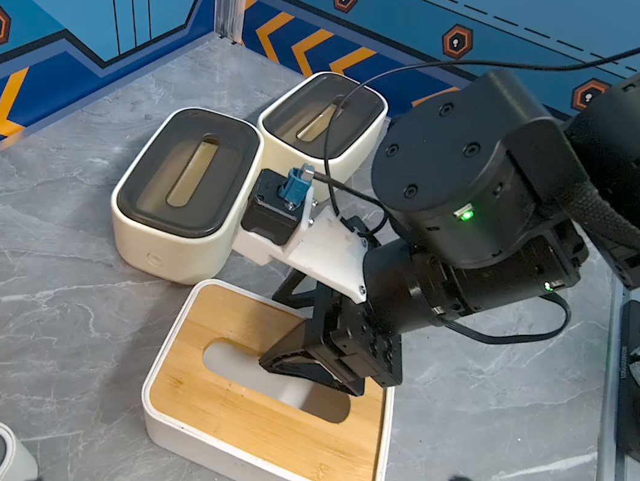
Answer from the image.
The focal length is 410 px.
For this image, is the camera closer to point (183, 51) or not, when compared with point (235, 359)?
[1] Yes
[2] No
2
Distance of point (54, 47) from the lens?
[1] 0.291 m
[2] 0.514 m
2
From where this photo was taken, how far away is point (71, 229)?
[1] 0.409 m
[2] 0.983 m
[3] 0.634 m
1
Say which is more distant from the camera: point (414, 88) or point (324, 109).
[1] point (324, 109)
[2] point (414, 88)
2
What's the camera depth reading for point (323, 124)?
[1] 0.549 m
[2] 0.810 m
1
